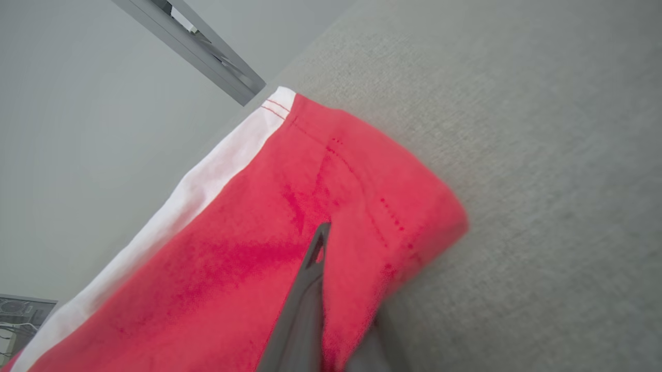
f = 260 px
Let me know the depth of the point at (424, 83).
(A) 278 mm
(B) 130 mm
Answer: (B)
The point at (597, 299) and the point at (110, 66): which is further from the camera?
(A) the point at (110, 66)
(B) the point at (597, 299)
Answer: (A)
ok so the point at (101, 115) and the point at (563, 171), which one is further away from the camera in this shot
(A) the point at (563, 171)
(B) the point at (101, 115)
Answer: (B)
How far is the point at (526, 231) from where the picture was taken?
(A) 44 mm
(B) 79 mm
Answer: (B)
